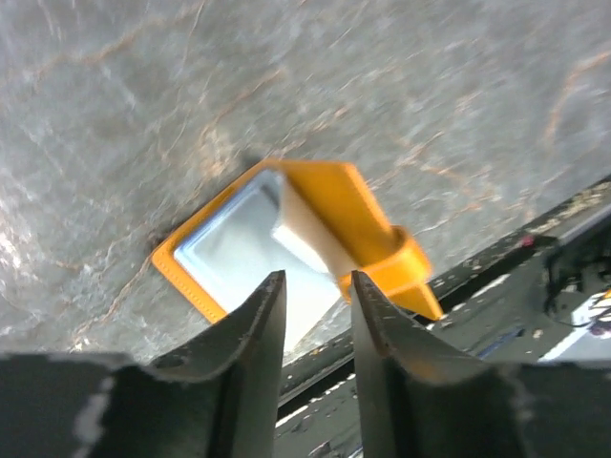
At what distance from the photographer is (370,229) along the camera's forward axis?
0.627 ft

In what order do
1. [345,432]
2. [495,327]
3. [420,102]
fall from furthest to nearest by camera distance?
1. [495,327]
2. [345,432]
3. [420,102]

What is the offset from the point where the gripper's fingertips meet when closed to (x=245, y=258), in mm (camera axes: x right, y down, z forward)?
(-38, -2, 89)

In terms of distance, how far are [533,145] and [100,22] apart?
32.3 centimetres

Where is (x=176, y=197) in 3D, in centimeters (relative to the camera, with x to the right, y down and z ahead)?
(-6.7, -1.6, 21.9)

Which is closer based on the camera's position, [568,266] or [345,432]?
[345,432]

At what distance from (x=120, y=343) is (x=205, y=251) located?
65 millimetres

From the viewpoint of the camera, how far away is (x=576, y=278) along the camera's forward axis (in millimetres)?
389

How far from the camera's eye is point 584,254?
389 mm

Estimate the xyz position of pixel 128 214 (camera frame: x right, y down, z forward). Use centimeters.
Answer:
(-8.8, -0.7, 21.0)

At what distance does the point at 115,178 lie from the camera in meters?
0.204

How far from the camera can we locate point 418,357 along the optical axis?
74 mm

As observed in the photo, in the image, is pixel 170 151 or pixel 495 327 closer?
pixel 170 151

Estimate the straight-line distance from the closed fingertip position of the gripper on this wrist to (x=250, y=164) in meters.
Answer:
0.106

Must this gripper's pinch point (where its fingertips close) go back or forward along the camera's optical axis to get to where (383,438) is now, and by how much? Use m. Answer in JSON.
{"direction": "back", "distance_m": 0.085}

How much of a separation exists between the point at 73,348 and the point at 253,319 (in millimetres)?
157

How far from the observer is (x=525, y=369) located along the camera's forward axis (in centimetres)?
3.2

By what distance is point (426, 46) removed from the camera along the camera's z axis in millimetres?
272

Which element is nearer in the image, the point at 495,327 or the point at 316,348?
the point at 316,348

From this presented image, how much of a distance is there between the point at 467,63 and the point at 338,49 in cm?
10.8

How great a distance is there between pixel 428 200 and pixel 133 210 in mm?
196

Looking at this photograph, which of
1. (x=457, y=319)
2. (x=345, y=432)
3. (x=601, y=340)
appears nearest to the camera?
(x=345, y=432)

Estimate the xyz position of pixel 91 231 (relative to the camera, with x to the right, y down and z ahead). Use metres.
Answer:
(-0.103, 0.001, 0.204)

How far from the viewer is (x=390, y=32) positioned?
258 mm

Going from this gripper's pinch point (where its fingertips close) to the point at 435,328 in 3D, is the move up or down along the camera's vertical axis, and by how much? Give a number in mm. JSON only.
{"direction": "down", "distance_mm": 61}

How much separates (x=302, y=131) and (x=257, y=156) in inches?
1.23

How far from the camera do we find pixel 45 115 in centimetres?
18.7
